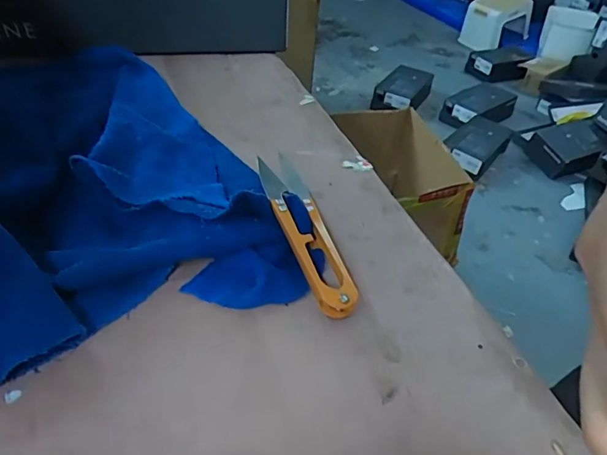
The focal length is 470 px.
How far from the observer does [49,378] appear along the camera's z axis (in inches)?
7.05

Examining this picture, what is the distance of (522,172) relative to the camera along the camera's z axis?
1.758 metres

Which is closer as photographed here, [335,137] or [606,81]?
[335,137]

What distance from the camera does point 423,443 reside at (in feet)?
0.558

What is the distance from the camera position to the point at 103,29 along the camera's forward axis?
39.3 centimetres

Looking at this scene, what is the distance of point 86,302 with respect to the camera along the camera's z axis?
0.202m

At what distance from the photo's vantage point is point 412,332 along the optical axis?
0.205 meters

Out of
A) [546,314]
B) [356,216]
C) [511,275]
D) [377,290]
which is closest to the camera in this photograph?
[377,290]

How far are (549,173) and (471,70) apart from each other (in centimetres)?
99.0

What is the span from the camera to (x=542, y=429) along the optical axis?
0.573ft

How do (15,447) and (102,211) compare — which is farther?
(102,211)

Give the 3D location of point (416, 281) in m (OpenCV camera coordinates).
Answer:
(0.054, 0.026, 0.229)

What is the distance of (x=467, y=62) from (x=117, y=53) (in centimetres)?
248.6

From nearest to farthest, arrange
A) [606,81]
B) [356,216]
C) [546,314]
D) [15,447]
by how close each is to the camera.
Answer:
[15,447], [356,216], [546,314], [606,81]

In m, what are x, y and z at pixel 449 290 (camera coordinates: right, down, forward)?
(0.069, 0.030, 0.225)

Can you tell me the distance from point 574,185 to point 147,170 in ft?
5.745

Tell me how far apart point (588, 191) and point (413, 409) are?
1706 mm

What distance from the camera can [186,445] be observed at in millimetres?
161

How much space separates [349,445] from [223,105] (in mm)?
258

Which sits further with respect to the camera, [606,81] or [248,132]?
[606,81]

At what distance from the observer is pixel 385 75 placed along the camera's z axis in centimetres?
234.1

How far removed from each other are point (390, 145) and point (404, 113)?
91 millimetres

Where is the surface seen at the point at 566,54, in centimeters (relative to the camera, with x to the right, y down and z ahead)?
(136.8, -89.9, 246.6)
